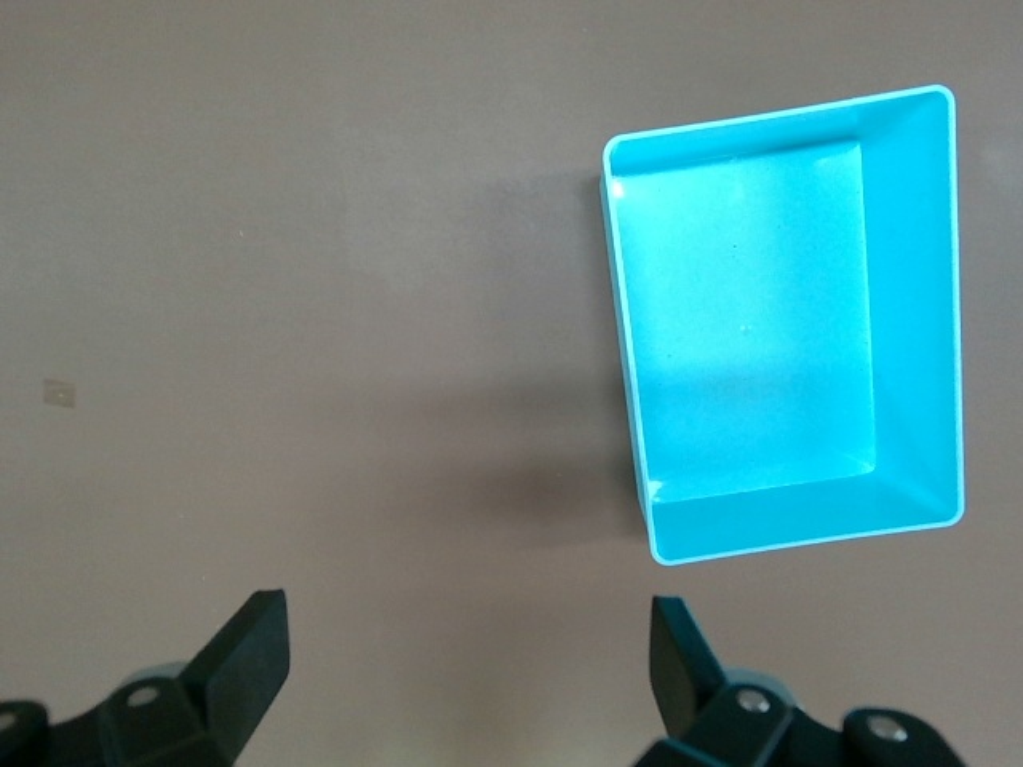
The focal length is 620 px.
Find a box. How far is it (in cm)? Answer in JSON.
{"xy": [913, 286], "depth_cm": 47.8}
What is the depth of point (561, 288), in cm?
54.3
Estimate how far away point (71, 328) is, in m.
0.56
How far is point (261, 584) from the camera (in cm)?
59.4
